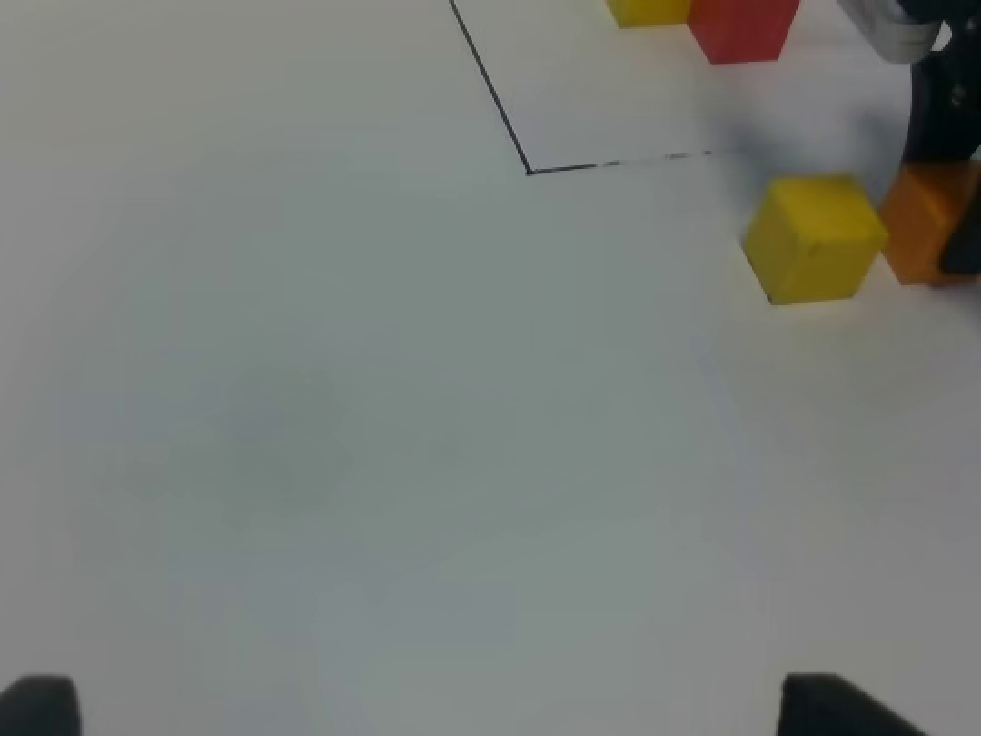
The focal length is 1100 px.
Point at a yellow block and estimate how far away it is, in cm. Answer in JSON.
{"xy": [818, 235], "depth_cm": 46.0}
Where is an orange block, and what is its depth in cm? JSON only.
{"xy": [931, 195], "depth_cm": 47.5}
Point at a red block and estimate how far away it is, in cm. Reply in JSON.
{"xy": [736, 31], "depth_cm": 57.7}
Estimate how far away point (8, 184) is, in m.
0.513
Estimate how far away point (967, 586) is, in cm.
40.6
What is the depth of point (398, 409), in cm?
44.4
